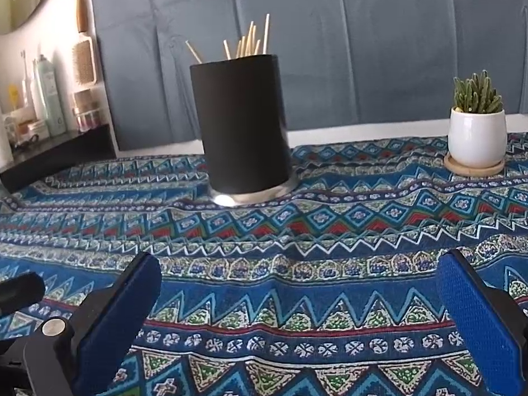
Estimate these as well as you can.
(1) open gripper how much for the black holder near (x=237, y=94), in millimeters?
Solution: Just about 100 millimeters.
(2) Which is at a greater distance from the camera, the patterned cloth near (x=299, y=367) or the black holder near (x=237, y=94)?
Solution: The black holder lies farther out.
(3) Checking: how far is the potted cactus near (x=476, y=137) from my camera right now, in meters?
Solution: It's about 0.36 meters away.
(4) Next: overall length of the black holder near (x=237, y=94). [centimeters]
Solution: I make the black holder near (x=237, y=94) about 15 centimeters.
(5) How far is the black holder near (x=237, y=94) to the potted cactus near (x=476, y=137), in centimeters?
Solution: The distance is about 28 centimeters.
